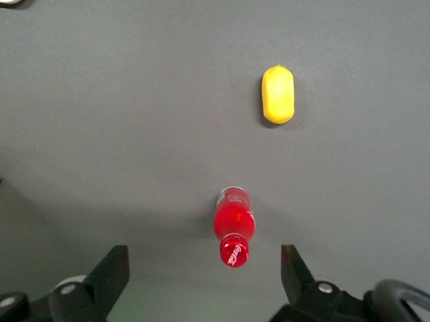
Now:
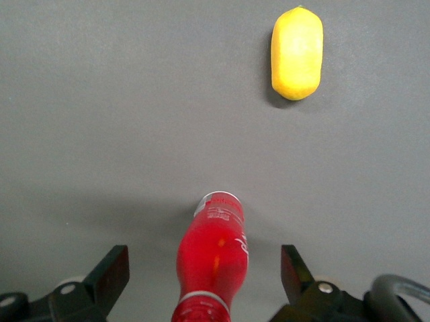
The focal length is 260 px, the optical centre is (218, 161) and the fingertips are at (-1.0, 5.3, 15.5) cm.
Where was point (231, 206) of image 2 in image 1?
[241, 196]
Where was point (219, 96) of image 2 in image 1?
[228, 122]
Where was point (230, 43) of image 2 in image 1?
[234, 87]
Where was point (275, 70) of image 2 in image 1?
[265, 106]
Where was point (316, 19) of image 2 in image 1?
[289, 73]
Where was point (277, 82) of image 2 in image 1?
[267, 113]
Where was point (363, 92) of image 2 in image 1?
[325, 115]
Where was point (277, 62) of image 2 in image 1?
[266, 101]
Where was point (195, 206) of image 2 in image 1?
[215, 198]
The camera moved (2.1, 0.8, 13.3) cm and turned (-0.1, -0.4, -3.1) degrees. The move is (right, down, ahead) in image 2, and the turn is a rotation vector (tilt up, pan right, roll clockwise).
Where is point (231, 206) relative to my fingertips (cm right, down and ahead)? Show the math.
Same point in image 1: (241, 196)
Lens distortion: small
Corrected for the turn = (241, 196) rotated by (0.1, 0.4, 3.1) degrees = (241, 197)
Disparity in x = 241 - 231 = 10 px
Pixels from centre = 241 - 218 = 23 px
Depth = (focal length * move right - pixels from centre * move ahead) / disparity = (260 * 2.1 - 23 * 13.3) / 10 = (546 - 305.9) / 10 = 240.1 / 10 = 24.0 cm
Right of the camera = (x - centre x) * depth / focal length = (231 - 218) * 24.0 / 260 = 1.2 cm
Down from the camera = (y - centre y) * depth / focal length = (206 - 161) * 24.0 / 260 = 4.2 cm
Offset = (right, down, depth) - fingertips = (1.2, 4.2, 24.0) - (-1.0, 5.3, 15.5) = (2.2, -1.1, 8.5) cm
Between the fingers? no
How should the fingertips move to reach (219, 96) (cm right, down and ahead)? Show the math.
Same point in image 1: (228, 122)
Lens distortion: small
Corrected for the turn = (228, 122) rotated by (0.1, 0.4, 3.1) degrees = (232, 122)
Disparity in y = 122 - 96 = 26 px
Pixels from centre = 122 - 161 = -39 px
Depth = (focal length * move down - pixels from centre * move ahead) / disparity = (260 * 0.8 - (-39) * 13.3) / 26 = (208 - (-518.7)) / 26 = 726.7 / 26 = 28.0 cm
Right of the camera = (x - centre x) * depth / focal length = (219 - 218) * 28.0 / 260 = 0.1 cm
Down from the camera = (y - centre y) * depth / focal length = (96 - 161) * 28.0 / 260 = -7.0 cm
Offset = (right, down, depth) - fingertips = (0.1, -7.0, 28.0) - (-1.0, 5.3, 15.5) = (1.1, -12.3, 12.5) cm
Between the fingers? no
